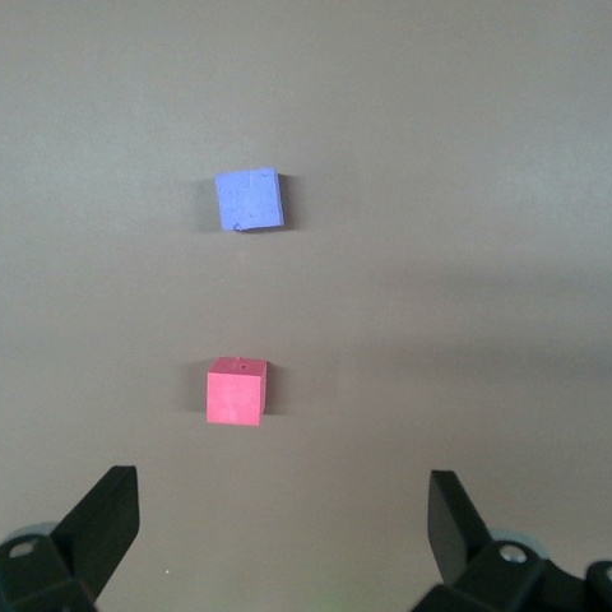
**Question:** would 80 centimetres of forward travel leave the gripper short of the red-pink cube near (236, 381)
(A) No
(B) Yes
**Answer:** (A) No

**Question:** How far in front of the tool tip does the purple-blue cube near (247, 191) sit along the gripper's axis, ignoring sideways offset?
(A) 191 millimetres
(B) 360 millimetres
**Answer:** (B) 360 millimetres

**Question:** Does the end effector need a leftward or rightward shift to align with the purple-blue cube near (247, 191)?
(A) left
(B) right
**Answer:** (A) left

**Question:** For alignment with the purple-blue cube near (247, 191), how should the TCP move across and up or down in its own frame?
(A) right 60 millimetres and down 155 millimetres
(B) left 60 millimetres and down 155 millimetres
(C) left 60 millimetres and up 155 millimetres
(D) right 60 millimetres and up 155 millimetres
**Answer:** (C) left 60 millimetres and up 155 millimetres

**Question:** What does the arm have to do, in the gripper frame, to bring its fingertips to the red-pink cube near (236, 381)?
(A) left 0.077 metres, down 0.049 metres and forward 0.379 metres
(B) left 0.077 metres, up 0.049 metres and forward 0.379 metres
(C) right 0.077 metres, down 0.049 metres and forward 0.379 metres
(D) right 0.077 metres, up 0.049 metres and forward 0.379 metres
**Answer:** (A) left 0.077 metres, down 0.049 metres and forward 0.379 metres

